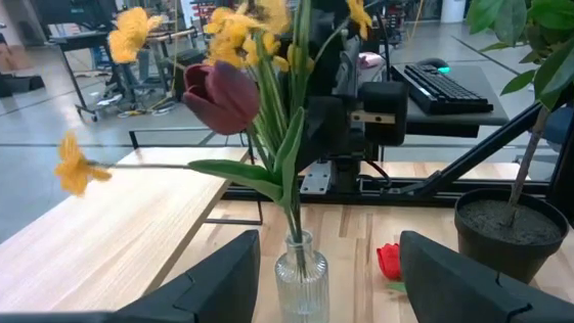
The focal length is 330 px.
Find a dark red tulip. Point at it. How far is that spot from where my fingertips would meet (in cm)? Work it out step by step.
Where the fingertips would meet: at (331, 245), depth ~ 11.0 cm
Dark red tulip: at (221, 97), depth ~ 21.4 cm
Ahead = object depth - fingertip depth = 21.4 - 11.0 = 10.4 cm
Right of the fingertips ~ -6.1 cm
Down from the fingertips ~ -7.7 cm
Total distance = sqrt(ahead**2 + right**2 + down**2) = sqrt(10.4**2 + (-6.1)**2 + (-7.7)**2) = 14.3 cm
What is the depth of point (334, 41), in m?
0.28
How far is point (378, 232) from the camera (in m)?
0.54
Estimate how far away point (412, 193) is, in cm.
59.0
